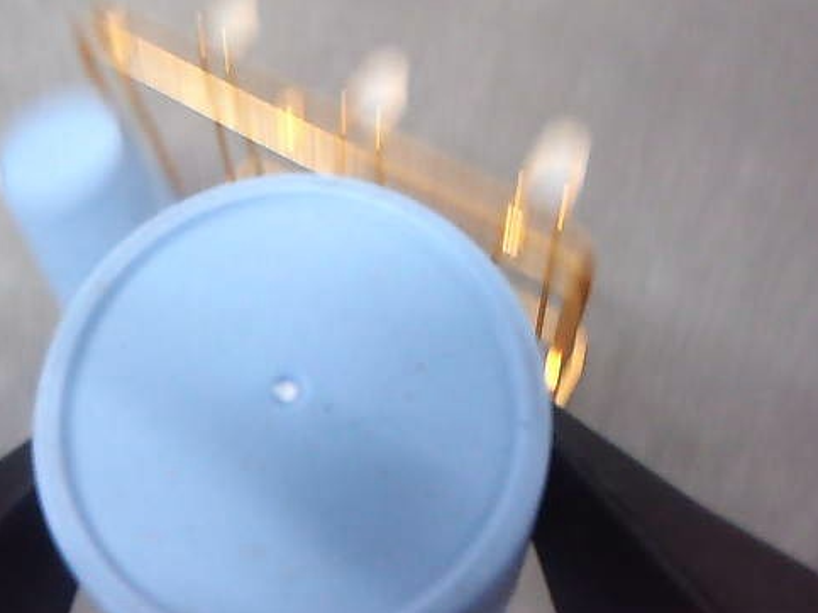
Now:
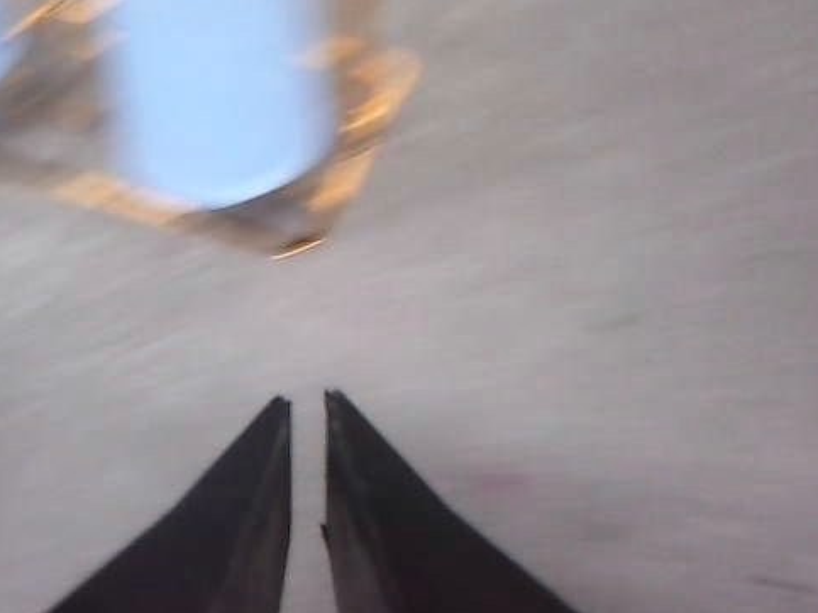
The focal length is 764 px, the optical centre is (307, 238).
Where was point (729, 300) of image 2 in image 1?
out of view
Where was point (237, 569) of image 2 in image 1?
on the gripper
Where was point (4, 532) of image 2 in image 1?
out of view
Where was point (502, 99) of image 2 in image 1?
[727, 403]
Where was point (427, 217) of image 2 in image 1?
hidden
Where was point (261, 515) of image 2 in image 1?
on the gripper
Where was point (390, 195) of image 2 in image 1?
hidden
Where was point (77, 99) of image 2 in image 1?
hidden
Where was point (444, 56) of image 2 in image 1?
[672, 327]
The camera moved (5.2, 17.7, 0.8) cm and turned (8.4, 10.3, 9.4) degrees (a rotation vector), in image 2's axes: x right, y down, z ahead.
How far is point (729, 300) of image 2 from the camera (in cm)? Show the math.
In image 1: out of view, so can't triangulate
Estimated depth ≈ 29.7 cm
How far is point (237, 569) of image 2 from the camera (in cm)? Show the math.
In image 1: it moves with the camera, so can't triangulate
Estimated depth ≈ 7.5 cm
